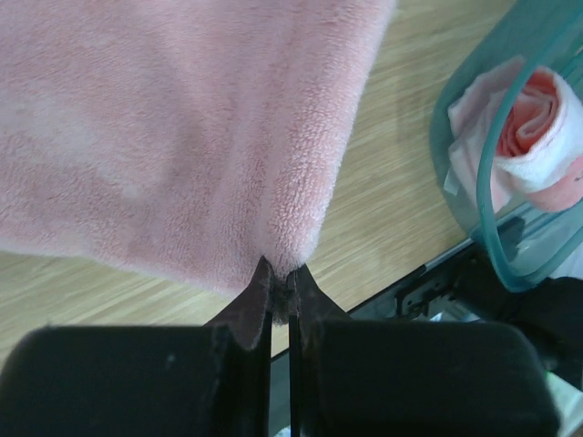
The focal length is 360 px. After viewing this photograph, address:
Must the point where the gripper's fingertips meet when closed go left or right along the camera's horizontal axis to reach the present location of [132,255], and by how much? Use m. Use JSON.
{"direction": "left", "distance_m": 0.073}

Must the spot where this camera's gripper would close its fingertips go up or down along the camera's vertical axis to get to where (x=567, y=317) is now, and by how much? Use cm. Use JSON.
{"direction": "down", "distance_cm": 6.4}

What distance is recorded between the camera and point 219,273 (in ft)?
0.51

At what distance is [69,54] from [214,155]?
0.224ft

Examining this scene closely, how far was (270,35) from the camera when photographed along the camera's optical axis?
145 mm

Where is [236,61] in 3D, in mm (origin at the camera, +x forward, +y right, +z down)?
(158, -25, -71)

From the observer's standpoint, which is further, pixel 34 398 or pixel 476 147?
pixel 476 147

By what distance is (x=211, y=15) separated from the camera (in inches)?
5.95

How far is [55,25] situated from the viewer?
13.6 centimetres

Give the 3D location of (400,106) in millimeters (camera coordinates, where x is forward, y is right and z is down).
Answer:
(258, 78, -82)

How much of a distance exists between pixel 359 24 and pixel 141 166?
11.1 centimetres

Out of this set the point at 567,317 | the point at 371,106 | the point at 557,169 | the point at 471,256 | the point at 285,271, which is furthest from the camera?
the point at 471,256

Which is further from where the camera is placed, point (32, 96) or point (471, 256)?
point (471, 256)

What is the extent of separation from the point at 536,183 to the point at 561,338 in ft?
0.42

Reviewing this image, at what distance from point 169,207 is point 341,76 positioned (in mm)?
98

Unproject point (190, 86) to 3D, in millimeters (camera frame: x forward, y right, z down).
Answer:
(161, -46, -61)

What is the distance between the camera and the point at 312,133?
0.12 m

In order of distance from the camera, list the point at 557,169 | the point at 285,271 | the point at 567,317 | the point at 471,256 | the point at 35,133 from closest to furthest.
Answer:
1. the point at 285,271
2. the point at 35,133
3. the point at 557,169
4. the point at 567,317
5. the point at 471,256

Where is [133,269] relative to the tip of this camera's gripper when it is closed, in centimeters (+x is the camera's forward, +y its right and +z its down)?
(3.2, -7.7, 0.6)

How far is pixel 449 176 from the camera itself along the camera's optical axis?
0.31 metres

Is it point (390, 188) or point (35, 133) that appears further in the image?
point (390, 188)

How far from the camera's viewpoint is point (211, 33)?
154mm

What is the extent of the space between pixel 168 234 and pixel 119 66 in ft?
0.25

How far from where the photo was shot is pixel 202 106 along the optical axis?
0.16 m

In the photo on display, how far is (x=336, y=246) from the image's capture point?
11.45 inches

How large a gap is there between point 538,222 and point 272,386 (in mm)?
387

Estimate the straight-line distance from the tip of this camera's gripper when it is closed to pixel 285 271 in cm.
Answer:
2.5
